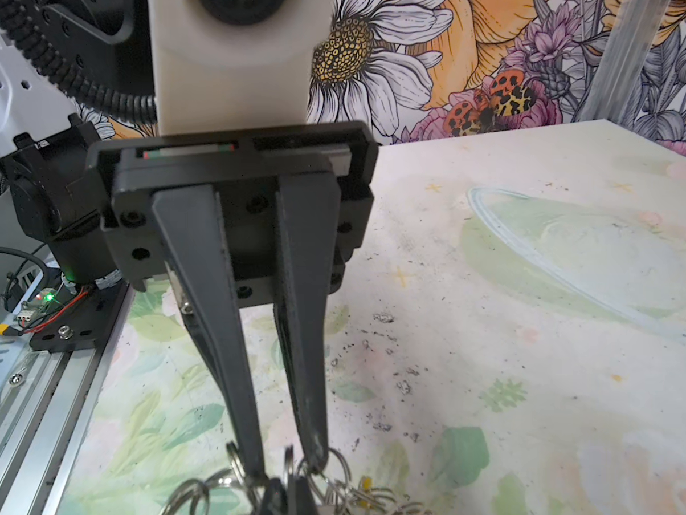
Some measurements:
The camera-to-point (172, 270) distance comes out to 11.5 cm.
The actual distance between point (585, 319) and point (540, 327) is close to 3.9 cm.
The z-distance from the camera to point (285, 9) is 8.2 cm.
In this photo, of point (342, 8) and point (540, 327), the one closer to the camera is point (540, 327).
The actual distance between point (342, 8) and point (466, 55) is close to 21.3 cm.
